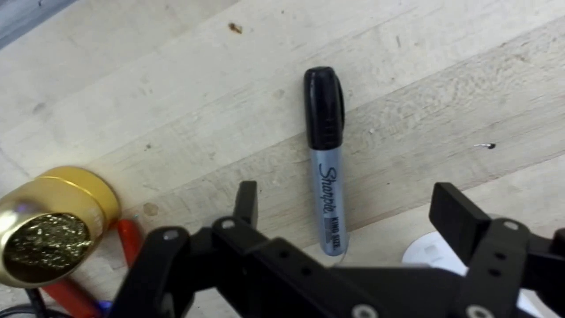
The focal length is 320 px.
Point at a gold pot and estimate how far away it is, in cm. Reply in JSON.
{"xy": [59, 211], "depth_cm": 20.5}
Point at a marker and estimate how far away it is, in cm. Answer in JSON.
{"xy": [322, 87], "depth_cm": 19.4}
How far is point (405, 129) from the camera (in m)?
0.223
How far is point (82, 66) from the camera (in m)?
0.212
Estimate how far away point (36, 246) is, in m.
0.200
